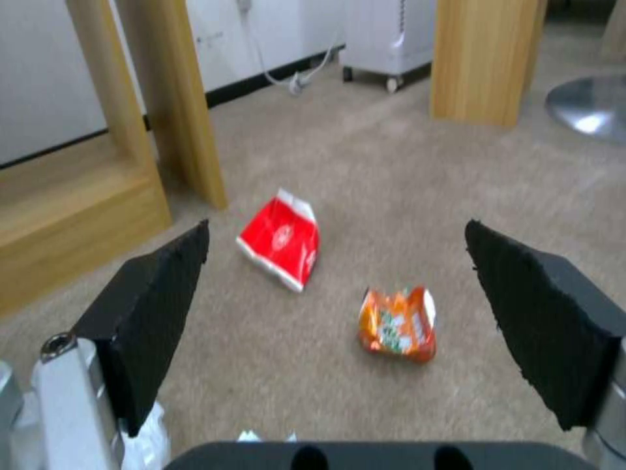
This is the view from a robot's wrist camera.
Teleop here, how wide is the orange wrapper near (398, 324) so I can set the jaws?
The orange wrapper near (398, 324): about 9 cm.
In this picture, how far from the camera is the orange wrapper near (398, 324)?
About 39 cm from the camera.
